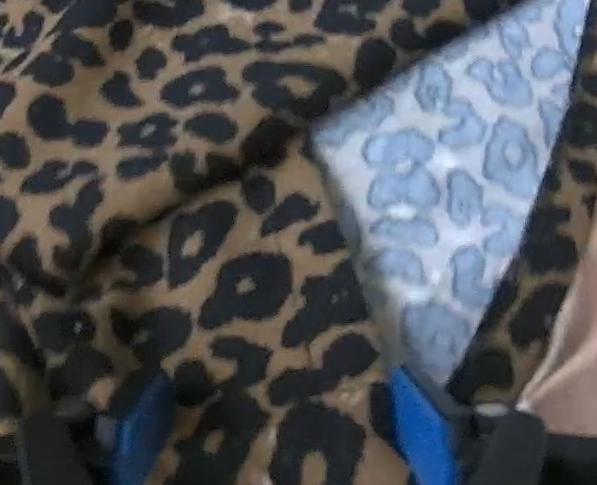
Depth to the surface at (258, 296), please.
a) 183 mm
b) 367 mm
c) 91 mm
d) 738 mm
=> a)
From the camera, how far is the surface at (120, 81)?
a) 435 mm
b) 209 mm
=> b)
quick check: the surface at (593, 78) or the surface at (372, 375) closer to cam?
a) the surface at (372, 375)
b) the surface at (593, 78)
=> a)
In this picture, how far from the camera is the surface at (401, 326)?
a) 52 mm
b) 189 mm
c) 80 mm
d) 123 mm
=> b)
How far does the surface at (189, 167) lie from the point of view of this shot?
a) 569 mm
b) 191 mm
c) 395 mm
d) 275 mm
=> b)
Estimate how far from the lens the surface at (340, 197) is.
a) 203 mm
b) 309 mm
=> a)
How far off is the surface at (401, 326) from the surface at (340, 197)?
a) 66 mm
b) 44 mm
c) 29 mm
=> b)
